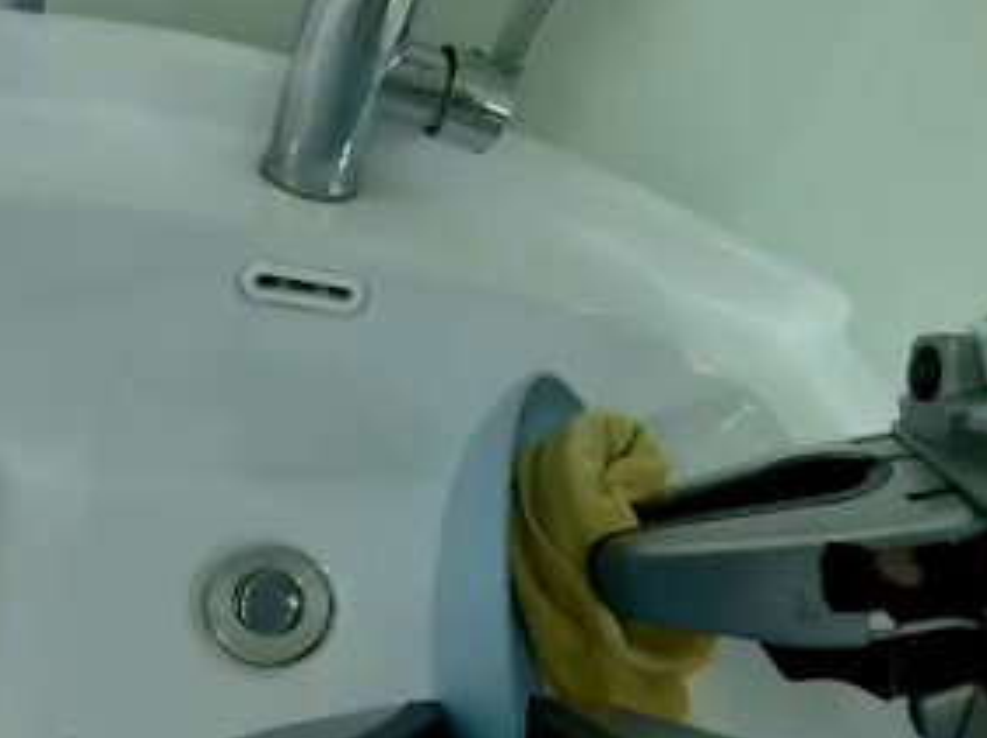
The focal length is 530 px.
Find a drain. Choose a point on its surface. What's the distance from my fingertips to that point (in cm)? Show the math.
Where the fingertips would meet: pixel (510, 682), depth ≈ 11.0 cm
Drain: pixel (271, 603), depth ≈ 24.6 cm
Forward = object depth - fingertip depth = 24.6 - 11.0 = 13.6 cm
Right of the fingertips ≈ -10.8 cm
Down from the fingertips ≈ 2.7 cm
Total distance = sqrt(forward^2 + right^2 + down^2) = sqrt(13.6^2 + (-10.8)^2 + 2.7^2) = 17.6 cm
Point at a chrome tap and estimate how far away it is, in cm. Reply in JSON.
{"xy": [323, 89], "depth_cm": 19.3}
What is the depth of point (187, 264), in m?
0.199
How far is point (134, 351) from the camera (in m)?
0.212
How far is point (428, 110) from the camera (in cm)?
21.3
